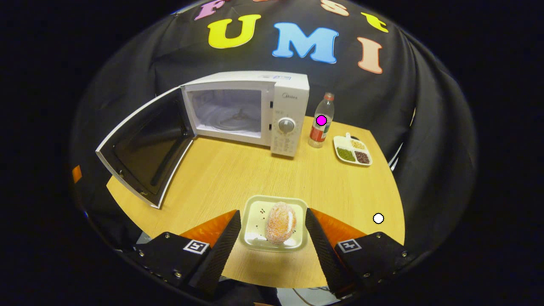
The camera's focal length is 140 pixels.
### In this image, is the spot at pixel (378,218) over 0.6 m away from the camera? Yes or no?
No

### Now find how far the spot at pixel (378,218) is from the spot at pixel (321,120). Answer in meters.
0.380

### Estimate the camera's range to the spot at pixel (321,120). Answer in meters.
0.391

